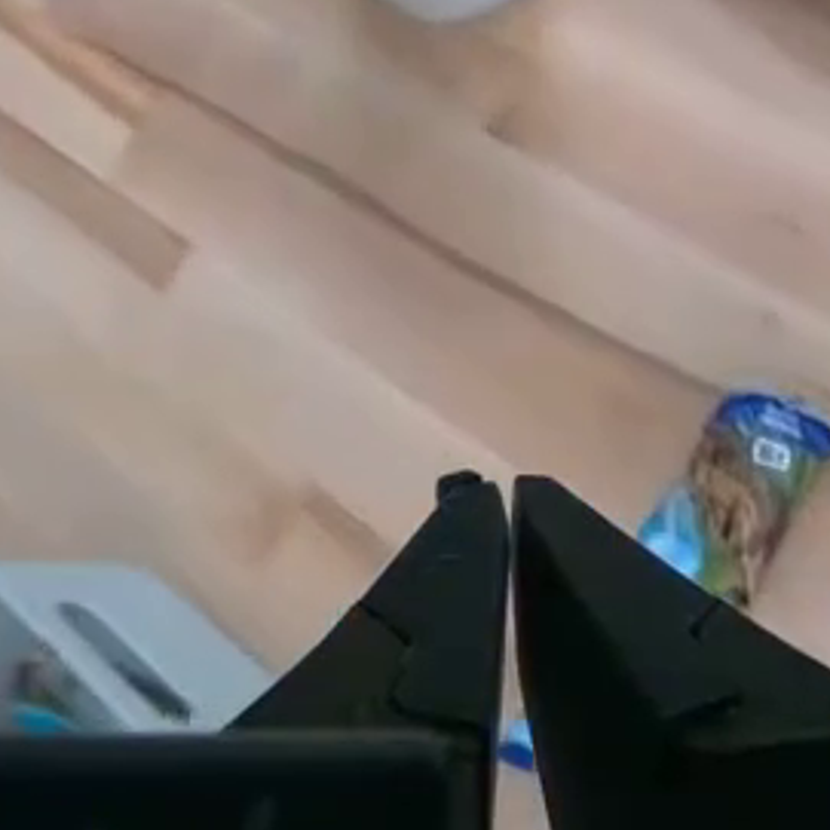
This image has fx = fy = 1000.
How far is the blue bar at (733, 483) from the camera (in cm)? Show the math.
Physical size ≈ 3.0 cm
Edge pixels: (690, 457), (789, 518)
Size in pixels = sqrt((789 - 690)^2 + (518 - 457)^2) = 116 px
Distance from the camera = focal length * physical size / size in pixels = 1000 * 3.0 / 116 = 25.9 cm
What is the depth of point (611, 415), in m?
0.31
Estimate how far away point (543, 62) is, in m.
0.33
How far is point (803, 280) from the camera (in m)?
0.29
